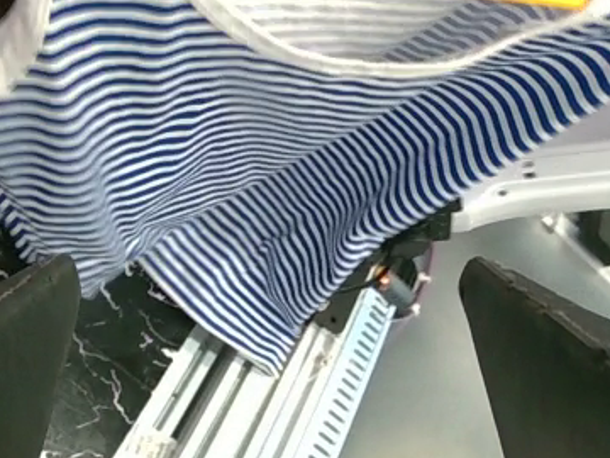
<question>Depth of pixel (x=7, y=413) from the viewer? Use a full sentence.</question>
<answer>Along the camera's viewing axis, pixel (x=7, y=413) is 11.1 centimetres out.</answer>
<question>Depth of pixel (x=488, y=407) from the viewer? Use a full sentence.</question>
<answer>Along the camera's viewing axis, pixel (x=488, y=407) is 72.3 centimetres out.</answer>
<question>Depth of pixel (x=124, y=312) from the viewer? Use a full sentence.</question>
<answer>Along the camera's viewing axis, pixel (x=124, y=312) is 52.7 centimetres out.</answer>
